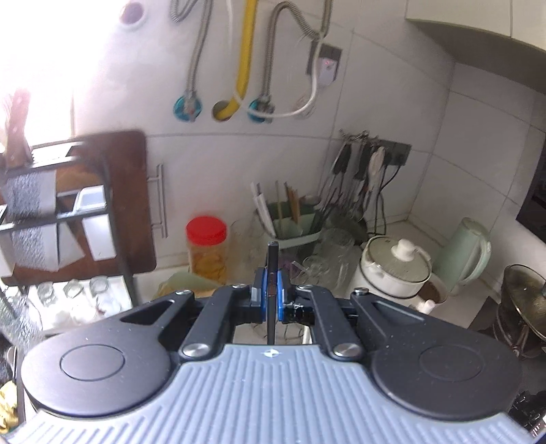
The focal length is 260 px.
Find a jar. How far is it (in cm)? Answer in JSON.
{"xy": [205, 232], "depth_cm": 54.6}
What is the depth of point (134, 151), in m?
0.437
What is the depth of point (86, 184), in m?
0.381
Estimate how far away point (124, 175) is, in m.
0.437
